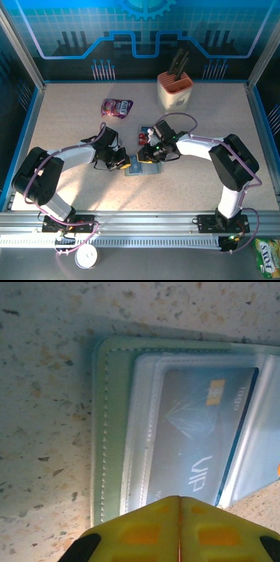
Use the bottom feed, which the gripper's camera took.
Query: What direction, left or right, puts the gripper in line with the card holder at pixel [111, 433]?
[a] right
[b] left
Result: b
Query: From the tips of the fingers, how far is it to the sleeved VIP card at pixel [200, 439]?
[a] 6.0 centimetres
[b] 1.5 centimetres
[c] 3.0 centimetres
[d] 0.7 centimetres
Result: c
